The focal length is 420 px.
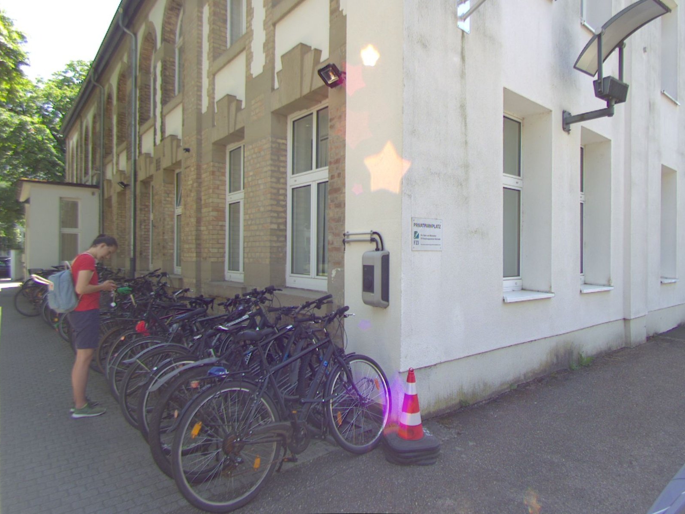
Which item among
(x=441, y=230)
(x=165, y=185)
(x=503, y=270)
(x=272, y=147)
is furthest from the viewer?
(x=165, y=185)

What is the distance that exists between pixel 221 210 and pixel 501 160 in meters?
4.69

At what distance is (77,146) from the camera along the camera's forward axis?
1967 centimetres

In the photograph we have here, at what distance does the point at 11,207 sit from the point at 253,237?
29165 mm

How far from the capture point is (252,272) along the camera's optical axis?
6.12 metres

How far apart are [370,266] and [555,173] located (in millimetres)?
3130

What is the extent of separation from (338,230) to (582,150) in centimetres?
378

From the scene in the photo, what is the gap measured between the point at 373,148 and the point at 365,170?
8.3 inches

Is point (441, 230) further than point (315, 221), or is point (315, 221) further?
point (315, 221)

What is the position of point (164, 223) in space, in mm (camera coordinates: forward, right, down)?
(9697, -3995, -728)

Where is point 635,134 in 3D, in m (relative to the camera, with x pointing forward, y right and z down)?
(6.87, 4.87, -1.96)

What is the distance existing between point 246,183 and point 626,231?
20.3ft

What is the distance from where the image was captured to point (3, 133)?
92.1ft

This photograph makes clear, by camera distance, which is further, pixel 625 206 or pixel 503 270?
pixel 625 206

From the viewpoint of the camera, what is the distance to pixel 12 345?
289 inches

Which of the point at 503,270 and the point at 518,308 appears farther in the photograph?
the point at 503,270

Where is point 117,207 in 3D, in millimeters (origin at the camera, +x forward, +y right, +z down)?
(13600, -7064, -1512)

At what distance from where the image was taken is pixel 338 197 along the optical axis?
178 inches

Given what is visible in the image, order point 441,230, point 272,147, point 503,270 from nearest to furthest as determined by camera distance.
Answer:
1. point 441,230
2. point 503,270
3. point 272,147

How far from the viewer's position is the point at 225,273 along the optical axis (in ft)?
24.8

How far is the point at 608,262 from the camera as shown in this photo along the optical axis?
661 cm

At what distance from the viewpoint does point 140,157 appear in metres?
10.8

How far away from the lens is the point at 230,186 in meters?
7.40
